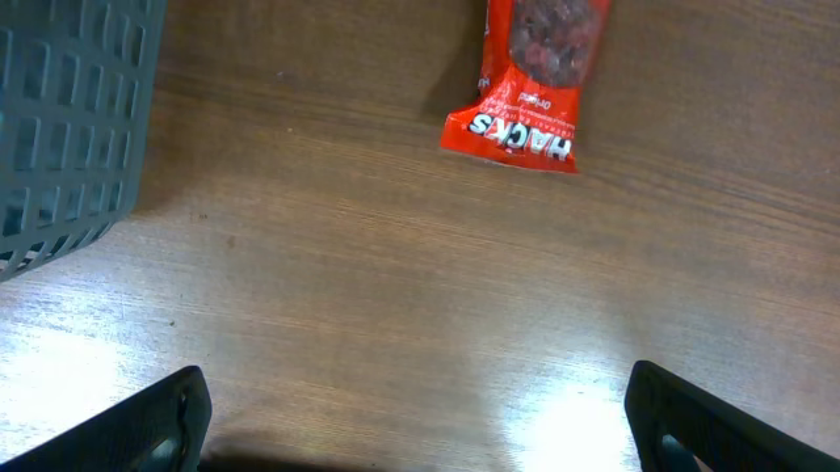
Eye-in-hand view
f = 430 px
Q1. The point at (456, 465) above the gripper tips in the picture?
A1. no

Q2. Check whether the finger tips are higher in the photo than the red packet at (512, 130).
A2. no

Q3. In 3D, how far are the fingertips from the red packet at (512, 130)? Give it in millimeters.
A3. 285

